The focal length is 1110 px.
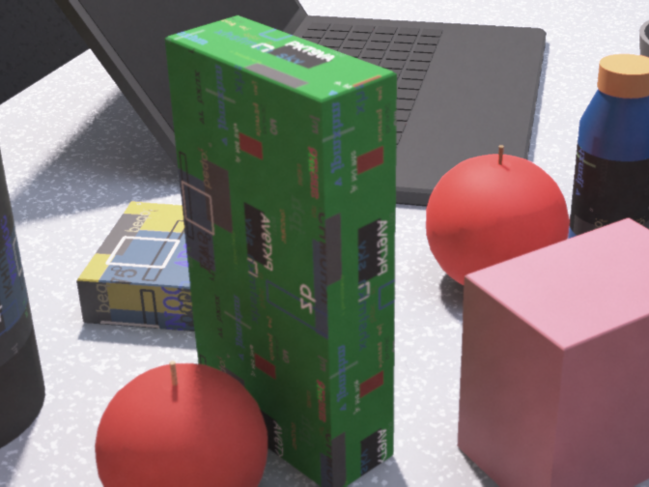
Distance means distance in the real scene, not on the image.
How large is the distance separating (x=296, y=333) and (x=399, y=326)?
141 millimetres

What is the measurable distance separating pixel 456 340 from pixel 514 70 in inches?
13.56

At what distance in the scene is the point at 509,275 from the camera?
44.2 centimetres

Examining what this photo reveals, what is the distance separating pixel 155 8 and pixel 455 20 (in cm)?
32.8

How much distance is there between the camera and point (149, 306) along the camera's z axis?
0.568 meters

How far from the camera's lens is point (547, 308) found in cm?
42.1

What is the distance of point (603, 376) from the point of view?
418mm

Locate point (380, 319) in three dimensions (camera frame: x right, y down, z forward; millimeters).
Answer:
(22, 30, 442)

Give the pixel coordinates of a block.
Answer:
(590,360)

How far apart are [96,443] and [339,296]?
113 mm

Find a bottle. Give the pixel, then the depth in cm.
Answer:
[617, 147], 57.6 cm

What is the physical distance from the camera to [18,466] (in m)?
0.487

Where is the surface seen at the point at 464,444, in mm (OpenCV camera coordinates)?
(61, 87, 482)

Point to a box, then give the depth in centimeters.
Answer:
[292, 235], 41.7 centimeters

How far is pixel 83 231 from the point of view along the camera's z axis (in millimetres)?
666

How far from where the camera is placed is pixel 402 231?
2.152 feet

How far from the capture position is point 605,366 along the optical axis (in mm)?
416
